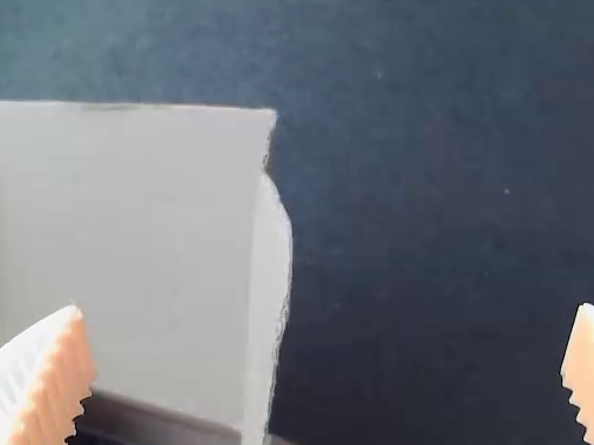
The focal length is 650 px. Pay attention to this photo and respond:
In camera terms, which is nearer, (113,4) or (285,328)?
(285,328)

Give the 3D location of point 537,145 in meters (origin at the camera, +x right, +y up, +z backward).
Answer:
(0.151, 0.049, -0.383)

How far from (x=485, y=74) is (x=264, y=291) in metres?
0.296

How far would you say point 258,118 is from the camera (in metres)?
0.229

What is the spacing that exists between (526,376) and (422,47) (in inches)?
9.45

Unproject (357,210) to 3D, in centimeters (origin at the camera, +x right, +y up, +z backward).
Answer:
(3.6, 0.7, -38.8)

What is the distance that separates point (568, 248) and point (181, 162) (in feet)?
0.756

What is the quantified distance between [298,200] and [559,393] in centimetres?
19.6

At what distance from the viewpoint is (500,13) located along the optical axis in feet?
1.440

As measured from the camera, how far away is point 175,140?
241 millimetres

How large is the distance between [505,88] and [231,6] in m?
0.229

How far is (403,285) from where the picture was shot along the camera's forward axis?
36.0 centimetres

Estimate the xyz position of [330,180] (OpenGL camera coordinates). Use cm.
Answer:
(2.1, 2.6, -40.2)

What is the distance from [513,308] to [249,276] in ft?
0.568

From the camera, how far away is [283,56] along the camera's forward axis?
459 millimetres

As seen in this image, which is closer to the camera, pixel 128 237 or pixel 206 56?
pixel 128 237

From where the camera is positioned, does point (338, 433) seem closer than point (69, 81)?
Yes

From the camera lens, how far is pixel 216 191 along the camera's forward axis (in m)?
0.238

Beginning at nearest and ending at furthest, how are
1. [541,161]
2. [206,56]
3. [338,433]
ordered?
[338,433], [541,161], [206,56]

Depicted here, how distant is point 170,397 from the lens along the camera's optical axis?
254 millimetres

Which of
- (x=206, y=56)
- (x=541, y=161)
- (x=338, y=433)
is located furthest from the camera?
(x=206, y=56)

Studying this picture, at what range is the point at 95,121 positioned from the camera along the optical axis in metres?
0.253

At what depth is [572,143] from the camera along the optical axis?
0.378 meters
